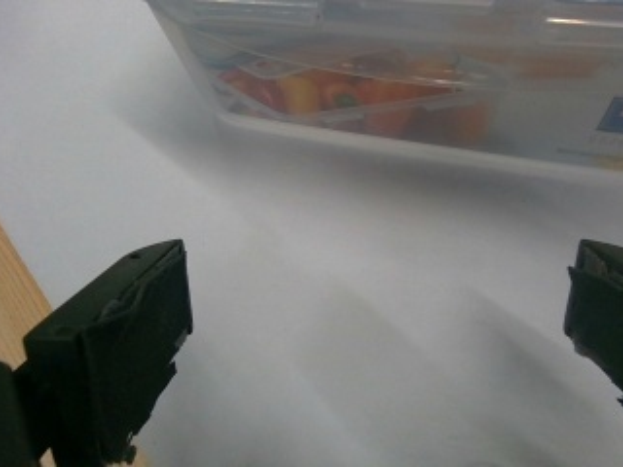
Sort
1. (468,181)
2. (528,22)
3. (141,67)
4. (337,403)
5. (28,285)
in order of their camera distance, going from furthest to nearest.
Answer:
1. (141,67)
2. (28,285)
3. (468,181)
4. (337,403)
5. (528,22)

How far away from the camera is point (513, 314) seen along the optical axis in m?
0.119

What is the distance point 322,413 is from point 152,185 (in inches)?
4.23

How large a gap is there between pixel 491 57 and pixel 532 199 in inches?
2.16

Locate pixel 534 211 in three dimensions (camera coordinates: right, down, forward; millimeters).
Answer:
(73, -7, 133)

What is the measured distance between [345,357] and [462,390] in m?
0.034

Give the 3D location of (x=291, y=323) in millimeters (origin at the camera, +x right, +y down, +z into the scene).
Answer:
(-6, 28, 132)

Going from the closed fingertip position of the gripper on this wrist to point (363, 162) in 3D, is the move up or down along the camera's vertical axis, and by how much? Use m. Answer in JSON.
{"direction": "up", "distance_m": 0.033}

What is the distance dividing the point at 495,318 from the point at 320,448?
0.201ft

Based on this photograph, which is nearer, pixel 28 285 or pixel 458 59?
pixel 458 59

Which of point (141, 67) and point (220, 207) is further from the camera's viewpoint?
point (141, 67)

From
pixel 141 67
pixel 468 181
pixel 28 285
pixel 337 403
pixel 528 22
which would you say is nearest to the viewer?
pixel 528 22

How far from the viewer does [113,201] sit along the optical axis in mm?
170

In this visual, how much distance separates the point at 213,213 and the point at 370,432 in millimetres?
92

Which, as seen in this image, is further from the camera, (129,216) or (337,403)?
(129,216)

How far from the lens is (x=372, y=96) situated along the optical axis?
0.423ft

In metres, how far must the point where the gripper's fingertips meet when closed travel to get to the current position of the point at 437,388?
0.041

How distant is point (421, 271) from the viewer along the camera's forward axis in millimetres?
131

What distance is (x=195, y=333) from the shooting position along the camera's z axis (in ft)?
0.448

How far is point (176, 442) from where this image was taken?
12.3 cm

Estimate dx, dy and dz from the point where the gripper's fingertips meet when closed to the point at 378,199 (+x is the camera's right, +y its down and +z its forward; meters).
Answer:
(0.007, -0.018, 0.035)

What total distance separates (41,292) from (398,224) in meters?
0.133

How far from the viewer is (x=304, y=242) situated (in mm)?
144

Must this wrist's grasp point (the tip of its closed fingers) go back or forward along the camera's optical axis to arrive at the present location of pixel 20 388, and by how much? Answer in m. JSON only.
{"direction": "back", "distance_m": 0.051}

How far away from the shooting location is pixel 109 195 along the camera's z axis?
17.1cm

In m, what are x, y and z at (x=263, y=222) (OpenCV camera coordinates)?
(-0.016, -0.004, 0.151)

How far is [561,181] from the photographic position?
13.6 centimetres
